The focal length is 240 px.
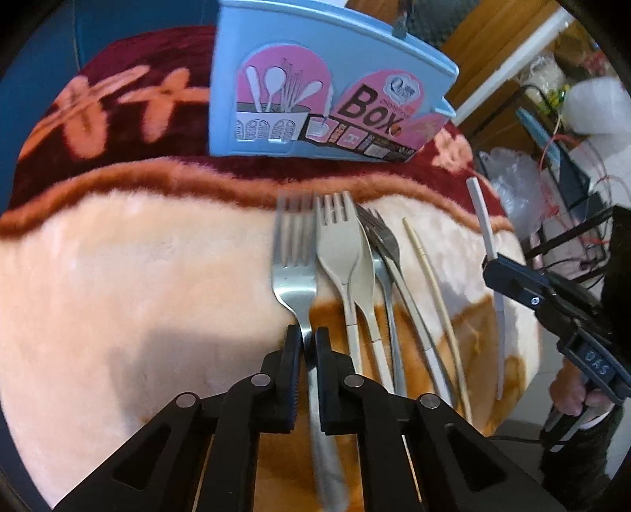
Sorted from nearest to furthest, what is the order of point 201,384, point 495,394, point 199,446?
point 199,446 < point 201,384 < point 495,394

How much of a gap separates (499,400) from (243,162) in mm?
302

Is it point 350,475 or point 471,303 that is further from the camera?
point 471,303

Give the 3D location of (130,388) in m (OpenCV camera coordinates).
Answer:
(-0.090, 0.060, 0.086)

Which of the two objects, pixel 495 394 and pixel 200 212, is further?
pixel 495 394

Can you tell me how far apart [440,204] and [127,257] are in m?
0.246

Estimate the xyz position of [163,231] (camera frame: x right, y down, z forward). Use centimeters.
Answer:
(-8.0, -2.1, 11.4)

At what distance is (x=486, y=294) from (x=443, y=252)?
0.232ft

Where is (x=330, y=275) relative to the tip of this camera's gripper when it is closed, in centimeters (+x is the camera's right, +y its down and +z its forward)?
(1.1, -3.2, 0.2)

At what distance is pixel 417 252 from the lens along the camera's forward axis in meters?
0.169

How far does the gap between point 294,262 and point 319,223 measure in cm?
2.8

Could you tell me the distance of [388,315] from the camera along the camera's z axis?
14.4 cm

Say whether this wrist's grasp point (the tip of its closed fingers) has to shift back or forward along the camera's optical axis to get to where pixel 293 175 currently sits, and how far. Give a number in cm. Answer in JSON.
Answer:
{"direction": "forward", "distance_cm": 2.4}

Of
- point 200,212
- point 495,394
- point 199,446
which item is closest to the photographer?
point 199,446

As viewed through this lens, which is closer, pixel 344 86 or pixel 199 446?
pixel 199 446

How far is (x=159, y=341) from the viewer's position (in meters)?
0.100

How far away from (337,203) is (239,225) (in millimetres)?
59

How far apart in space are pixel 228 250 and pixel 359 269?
0.238 feet

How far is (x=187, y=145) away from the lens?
0.454ft

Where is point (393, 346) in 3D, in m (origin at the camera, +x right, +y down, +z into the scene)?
(0.051, 0.047, 0.138)

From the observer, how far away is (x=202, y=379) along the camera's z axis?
4.01 inches

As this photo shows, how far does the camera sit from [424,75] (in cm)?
10.0

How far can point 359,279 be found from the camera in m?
0.135

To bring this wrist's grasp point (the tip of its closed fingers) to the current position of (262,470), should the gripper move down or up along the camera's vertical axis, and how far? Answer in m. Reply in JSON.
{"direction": "down", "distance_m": 0.072}

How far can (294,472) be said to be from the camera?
99 mm

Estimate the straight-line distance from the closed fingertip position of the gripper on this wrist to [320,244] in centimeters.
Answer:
4.9

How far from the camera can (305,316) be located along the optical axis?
12.3 centimetres
